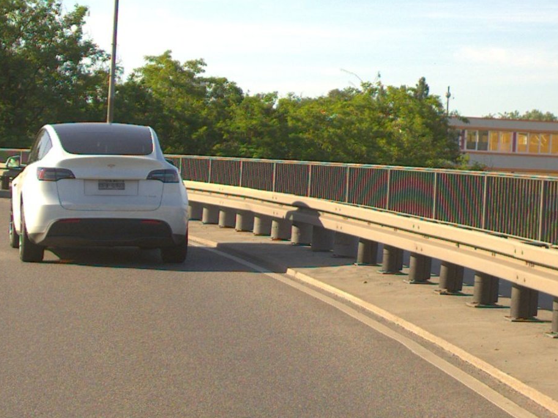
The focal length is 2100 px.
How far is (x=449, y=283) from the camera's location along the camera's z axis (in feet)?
65.9

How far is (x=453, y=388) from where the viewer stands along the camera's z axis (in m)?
12.7

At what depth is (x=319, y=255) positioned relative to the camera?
2442 cm

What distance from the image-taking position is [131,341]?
15.2m

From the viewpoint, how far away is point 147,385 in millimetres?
12578

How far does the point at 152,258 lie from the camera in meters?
24.5

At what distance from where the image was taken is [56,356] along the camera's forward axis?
1412 centimetres

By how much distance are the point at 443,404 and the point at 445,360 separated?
2.34 meters

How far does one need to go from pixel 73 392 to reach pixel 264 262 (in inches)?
471

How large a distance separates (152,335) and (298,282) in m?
5.77

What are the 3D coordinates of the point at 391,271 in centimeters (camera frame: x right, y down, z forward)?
(115, 64, 2155)

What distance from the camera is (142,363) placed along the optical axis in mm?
13813

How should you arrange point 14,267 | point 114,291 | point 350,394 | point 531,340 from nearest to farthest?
point 350,394
point 531,340
point 114,291
point 14,267

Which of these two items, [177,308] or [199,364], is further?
[177,308]

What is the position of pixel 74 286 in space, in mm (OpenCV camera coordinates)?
(-1966, 747, 20244)

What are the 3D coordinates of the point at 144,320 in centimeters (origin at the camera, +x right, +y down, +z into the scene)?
(-107, 89, 1684)

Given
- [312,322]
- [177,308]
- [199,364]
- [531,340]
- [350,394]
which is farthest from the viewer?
[177,308]

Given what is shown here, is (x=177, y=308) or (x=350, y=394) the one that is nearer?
(x=350, y=394)

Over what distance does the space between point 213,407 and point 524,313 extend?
5.70 meters

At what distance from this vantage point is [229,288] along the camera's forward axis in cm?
2054

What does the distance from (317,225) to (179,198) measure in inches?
149

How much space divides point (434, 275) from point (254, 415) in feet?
28.9

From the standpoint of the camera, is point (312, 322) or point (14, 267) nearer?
point (312, 322)
